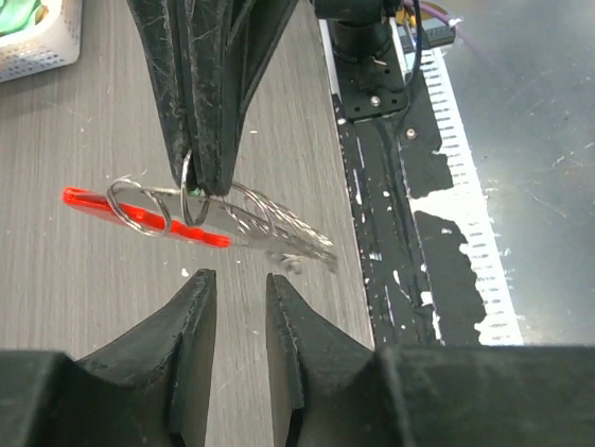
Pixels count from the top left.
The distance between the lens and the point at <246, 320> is 48 cm.
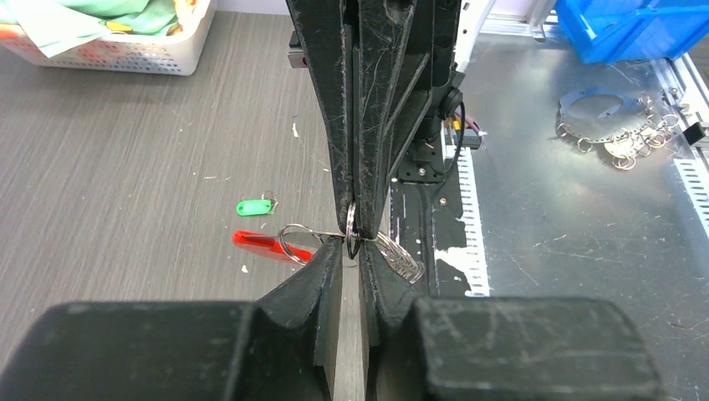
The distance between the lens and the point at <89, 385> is 3 cm.
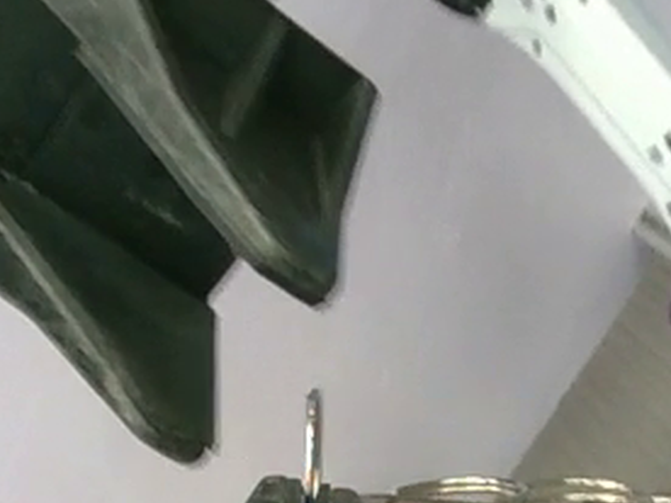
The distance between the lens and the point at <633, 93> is 52 cm.
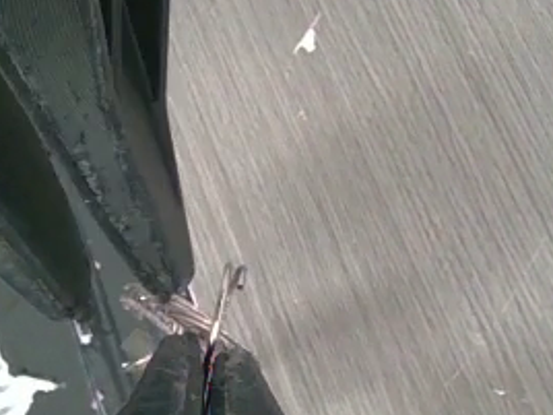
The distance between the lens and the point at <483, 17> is 43 cm.
